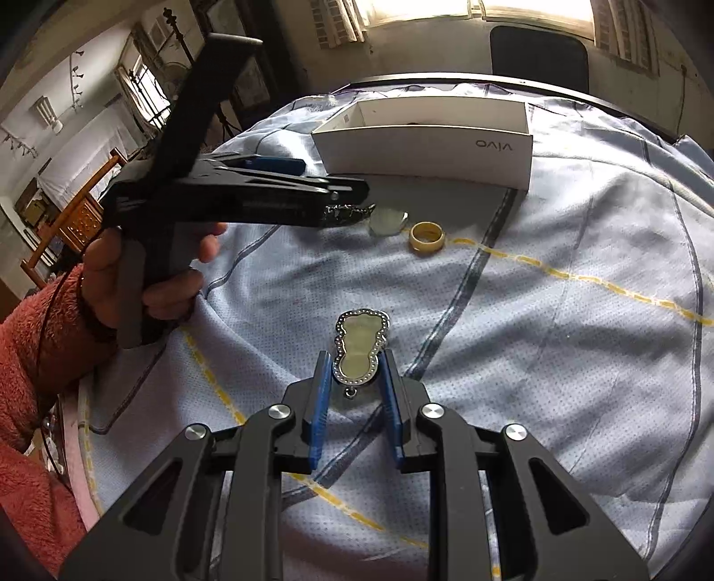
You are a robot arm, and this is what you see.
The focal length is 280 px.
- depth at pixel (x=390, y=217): 0.18 m
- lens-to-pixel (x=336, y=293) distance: 0.16 m
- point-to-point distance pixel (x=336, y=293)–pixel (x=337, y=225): 0.06 m
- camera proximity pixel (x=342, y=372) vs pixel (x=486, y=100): Pixel (x=342, y=372)
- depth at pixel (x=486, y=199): 0.17 m
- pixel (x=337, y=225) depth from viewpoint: 0.19 m
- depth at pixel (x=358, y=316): 0.14 m
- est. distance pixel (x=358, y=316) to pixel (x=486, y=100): 0.23 m
